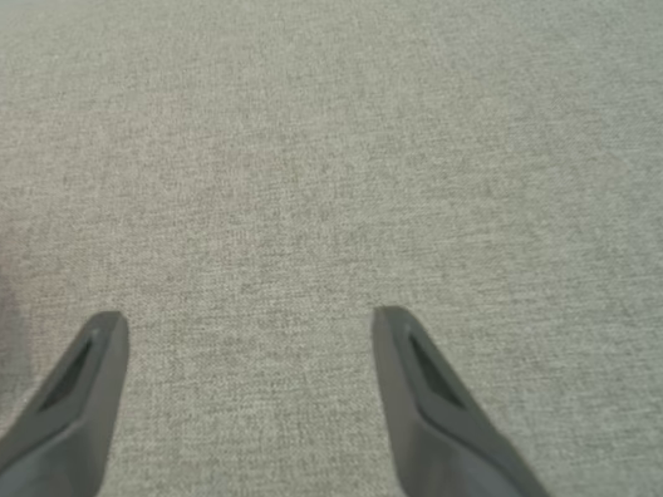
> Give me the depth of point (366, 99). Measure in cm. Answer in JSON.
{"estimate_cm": 23.5}
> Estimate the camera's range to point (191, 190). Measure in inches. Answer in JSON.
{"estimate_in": 8.0}
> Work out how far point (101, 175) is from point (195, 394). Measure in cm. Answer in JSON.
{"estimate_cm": 9.7}
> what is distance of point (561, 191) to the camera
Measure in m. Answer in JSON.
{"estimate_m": 0.199}
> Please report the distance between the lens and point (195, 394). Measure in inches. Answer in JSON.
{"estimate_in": 6.0}
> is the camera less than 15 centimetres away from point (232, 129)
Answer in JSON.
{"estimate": false}
